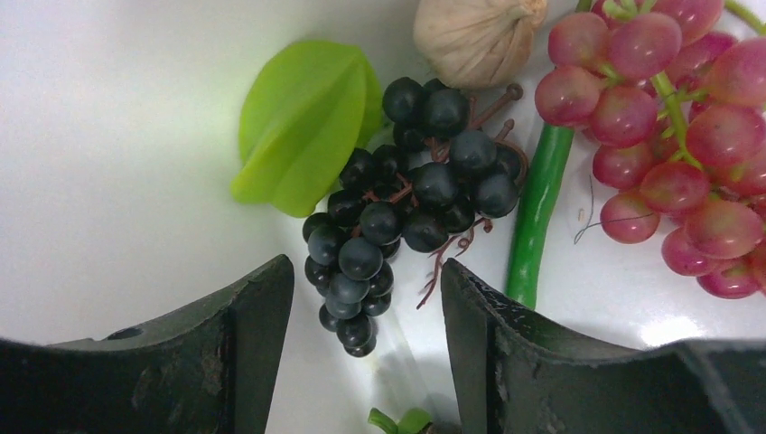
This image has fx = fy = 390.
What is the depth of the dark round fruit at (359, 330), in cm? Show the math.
Physical span ~ 1.8 cm
Edge pixels: (339, 338), (372, 326)
Span in the image = sqrt((372 - 339)**2 + (338 - 326)**2) = 35 px
Distance from the camera = focal length * physical span / span in the image = 390 * 1.8 / 35 = 20.1 cm
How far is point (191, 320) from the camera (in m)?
0.085
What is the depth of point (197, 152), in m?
0.179
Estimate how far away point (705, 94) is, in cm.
11.7
